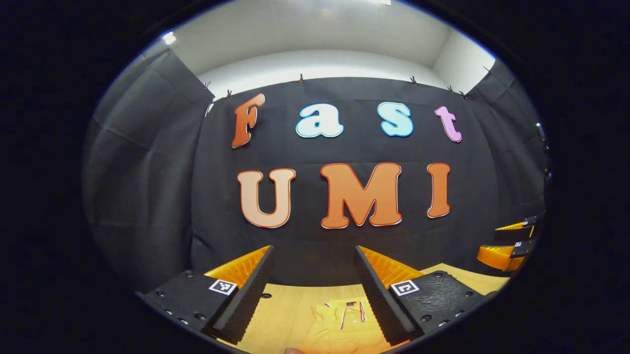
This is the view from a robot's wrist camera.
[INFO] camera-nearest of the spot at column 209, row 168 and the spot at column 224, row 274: The spot at column 224, row 274.
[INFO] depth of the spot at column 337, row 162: 74.0 cm.
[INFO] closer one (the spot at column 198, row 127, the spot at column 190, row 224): The spot at column 190, row 224.
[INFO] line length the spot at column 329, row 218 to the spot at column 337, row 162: 30.1 cm.
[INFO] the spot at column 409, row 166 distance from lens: 68.6 cm.
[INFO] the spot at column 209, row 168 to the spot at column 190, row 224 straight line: 38.2 cm.
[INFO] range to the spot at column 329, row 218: 68.9 cm.
